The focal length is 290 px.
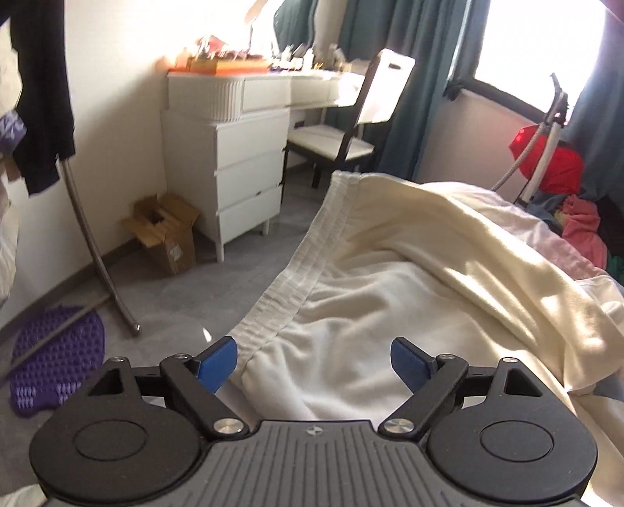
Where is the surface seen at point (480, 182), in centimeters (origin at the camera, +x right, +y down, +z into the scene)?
(103.6, -54.3, 152.6)

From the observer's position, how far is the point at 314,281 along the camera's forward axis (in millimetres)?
370

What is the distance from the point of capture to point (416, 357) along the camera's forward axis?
115 millimetres

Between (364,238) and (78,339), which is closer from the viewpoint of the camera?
(364,238)

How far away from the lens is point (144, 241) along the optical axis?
1038mm

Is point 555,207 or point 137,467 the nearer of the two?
point 137,467

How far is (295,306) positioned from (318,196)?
156.4cm

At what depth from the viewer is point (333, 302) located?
0.33 m

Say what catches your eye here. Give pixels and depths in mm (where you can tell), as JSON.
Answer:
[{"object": "ribbed elastic waistband", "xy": [304, 249]}, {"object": "cardboard box", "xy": [168, 230], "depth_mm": 1061}, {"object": "cream-white fleece garment", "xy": [374, 273]}, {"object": "white dresser", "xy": [230, 164], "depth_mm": 990}]

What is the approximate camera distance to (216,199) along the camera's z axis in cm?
103.8

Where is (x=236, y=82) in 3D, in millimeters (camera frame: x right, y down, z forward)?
(-250, -621, 799)

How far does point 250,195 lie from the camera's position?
117.8 centimetres

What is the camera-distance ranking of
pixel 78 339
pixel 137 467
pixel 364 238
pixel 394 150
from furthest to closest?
pixel 394 150 → pixel 78 339 → pixel 364 238 → pixel 137 467

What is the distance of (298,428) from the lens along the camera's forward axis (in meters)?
0.06

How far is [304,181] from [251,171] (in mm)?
887

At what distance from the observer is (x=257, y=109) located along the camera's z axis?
0.94 meters

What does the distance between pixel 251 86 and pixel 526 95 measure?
5.038 feet

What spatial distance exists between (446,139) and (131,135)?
1726mm
